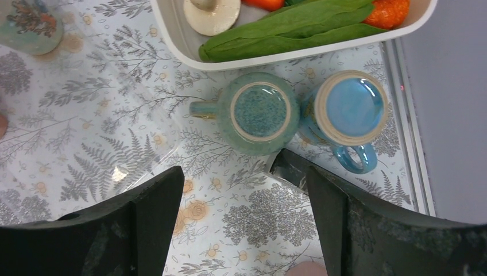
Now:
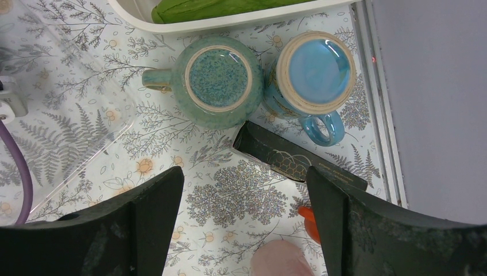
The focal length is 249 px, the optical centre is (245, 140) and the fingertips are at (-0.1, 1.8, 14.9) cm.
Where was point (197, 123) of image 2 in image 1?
[236, 149]
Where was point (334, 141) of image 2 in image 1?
[367, 169]
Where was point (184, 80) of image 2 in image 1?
[230, 113]
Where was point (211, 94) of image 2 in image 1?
[253, 125]
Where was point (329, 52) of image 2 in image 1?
[364, 89]
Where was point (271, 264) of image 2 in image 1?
out of view
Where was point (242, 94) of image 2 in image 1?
[281, 125]
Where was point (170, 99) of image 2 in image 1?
[211, 126]
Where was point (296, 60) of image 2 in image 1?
[333, 96]
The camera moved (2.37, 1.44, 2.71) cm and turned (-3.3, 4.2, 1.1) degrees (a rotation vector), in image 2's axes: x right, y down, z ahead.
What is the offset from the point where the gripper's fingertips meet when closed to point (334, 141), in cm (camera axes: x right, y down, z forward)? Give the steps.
Match in image 1: (367, 169)
Lens distortion: small
With the camera's turn undone = (367, 169) rotated by (3.3, -4.2, -1.1) degrees = (345, 152)
Parallax in x = 345 - 334 = 11 px
Pixels from centre = 345 - 245 = 100 px
Depth = (focal length * move right - pixels from centre * move ahead) / parallax = (249 * 2.37 - 100 * 2.71) / 11 = (590.13 - 271) / 11 = 319.13 / 11 = 29.0 cm
Right of the camera = (x - centre x) * depth / focal length = (334 - 245) * 29.0 / 249 = 10.4 cm
Down from the camera = (y - centre y) * depth / focal length = (141 - 140) * 29.0 / 249 = 0.1 cm
Offset = (right, down, depth) - fingertips = (10.4, 0.1, 29.0) - (-0.1, 1.8, 14.9) = (10.5, -1.7, 14.1) cm
Between the fingers? no
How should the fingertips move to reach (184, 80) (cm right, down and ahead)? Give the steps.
Match in image 1: (230, 113)
Lens distortion: small
With the camera's turn undone = (230, 113) rotated by (3.3, -4.2, -1.1) degrees = (211, 99)
Parallax in x = 211 - 184 = 27 px
Pixels from centre = 211 - 245 = -34 px
Depth = (focal length * move right - pixels from centre * move ahead) / parallax = (249 * 2.37 - (-34) * 2.71) / 27 = (590.13 - (-92.14)) / 27 = 682.27 / 27 = 25.3 cm
Right of the camera = (x - centre x) * depth / focal length = (184 - 245) * 25.3 / 249 = -6.2 cm
Down from the camera = (y - centre y) * depth / focal length = (80 - 140) * 25.3 / 249 = -6.1 cm
Offset = (right, down, depth) - fingertips = (-6.2, -6.1, 25.3) - (-0.1, 1.8, 14.9) = (-6.1, -7.9, 10.4) cm
Between the fingers? no
